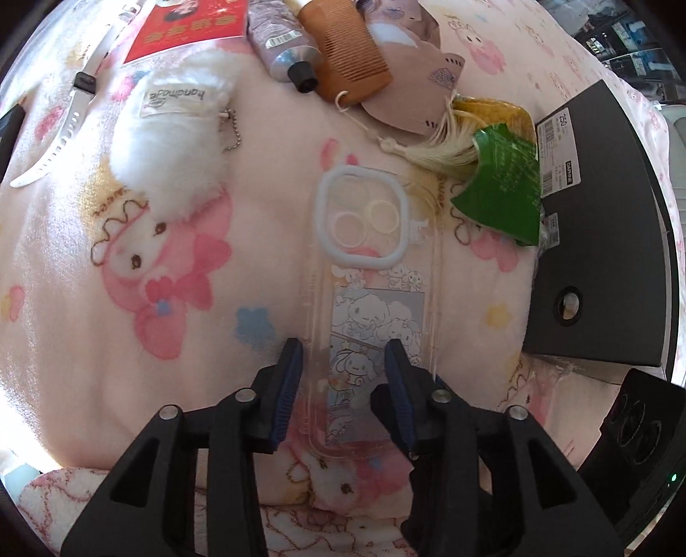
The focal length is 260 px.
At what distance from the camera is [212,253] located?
4.03 inches

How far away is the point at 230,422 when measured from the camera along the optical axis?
0.206 feet

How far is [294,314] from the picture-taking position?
0.110 metres

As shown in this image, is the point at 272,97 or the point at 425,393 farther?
the point at 272,97

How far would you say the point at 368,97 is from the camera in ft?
0.397

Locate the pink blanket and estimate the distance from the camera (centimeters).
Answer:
[171, 274], 9.7 centimeters

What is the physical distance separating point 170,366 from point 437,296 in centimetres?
13.3

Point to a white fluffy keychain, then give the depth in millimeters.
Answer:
[171, 141], 81 millimeters

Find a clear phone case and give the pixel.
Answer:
(372, 274)

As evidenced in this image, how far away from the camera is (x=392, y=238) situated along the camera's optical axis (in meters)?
0.126

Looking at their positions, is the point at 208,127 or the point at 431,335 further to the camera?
the point at 431,335

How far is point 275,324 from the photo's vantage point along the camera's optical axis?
0.107 m

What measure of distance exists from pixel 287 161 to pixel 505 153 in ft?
0.363

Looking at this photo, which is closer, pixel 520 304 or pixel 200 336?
pixel 200 336

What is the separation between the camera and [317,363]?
112mm

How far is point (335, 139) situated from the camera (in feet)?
0.404

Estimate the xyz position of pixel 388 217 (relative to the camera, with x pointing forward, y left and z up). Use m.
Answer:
(0.127, -0.024, 0.031)

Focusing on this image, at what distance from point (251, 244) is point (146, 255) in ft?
0.168

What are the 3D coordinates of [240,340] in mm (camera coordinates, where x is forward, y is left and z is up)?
(102, 42, -25)

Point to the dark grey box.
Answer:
[600,223]

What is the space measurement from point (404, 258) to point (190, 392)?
0.118 meters
